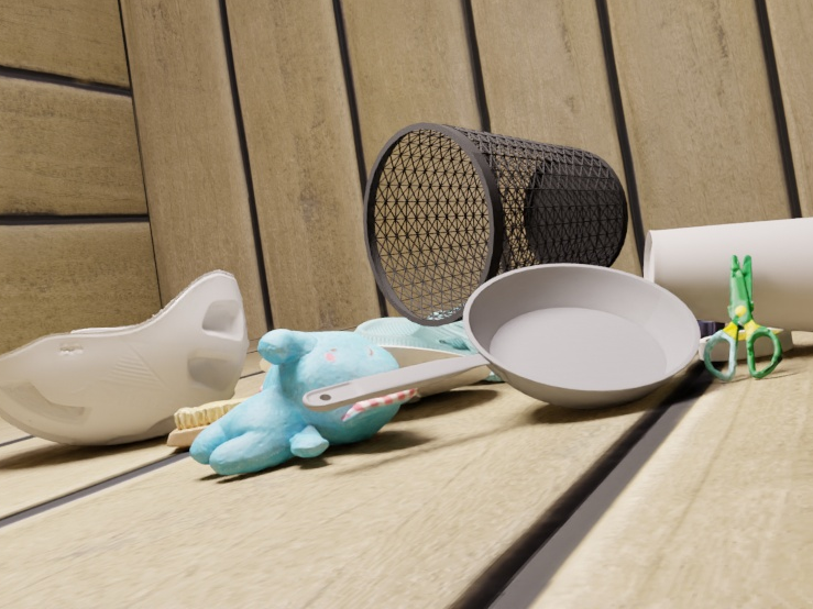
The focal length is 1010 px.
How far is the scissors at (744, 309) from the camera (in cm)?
88.3
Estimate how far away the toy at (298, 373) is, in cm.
82.0
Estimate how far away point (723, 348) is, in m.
1.01
